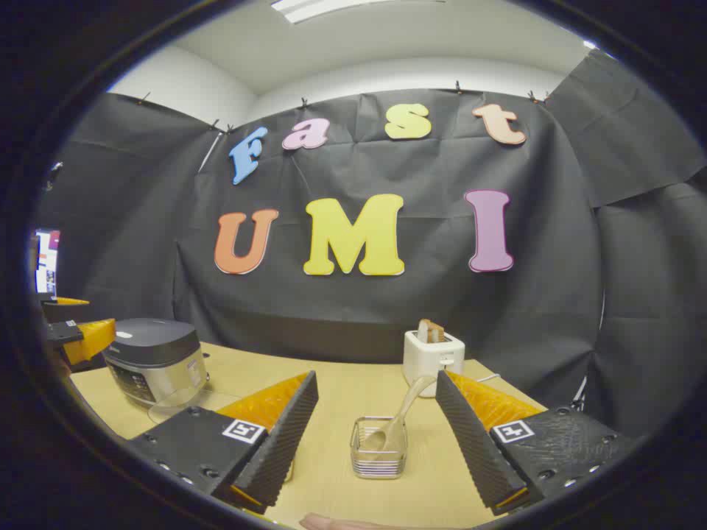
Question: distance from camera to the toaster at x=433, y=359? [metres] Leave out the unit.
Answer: 0.501

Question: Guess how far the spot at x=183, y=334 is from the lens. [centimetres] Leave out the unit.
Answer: 38.5

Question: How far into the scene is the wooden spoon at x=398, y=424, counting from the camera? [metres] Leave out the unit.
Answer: 0.272

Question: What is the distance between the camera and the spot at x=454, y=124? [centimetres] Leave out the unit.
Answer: 82.7

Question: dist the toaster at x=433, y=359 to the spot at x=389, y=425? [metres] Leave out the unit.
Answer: 0.268

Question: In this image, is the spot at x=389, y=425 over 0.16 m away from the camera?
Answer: Yes

